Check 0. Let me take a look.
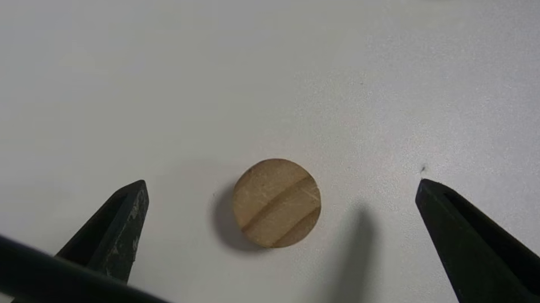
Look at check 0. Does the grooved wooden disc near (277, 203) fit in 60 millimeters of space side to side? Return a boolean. true
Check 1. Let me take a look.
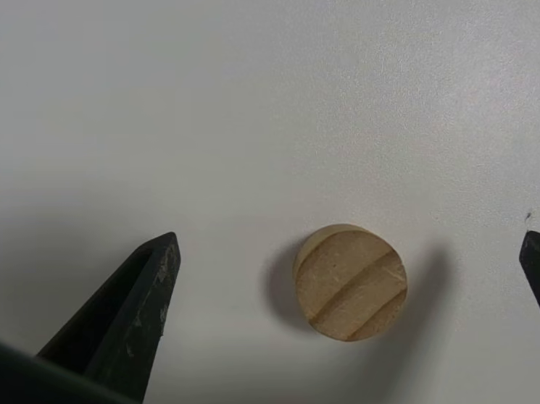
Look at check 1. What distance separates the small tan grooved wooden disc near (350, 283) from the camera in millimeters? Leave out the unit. 130
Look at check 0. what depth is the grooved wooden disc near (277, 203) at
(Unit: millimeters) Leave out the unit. 129
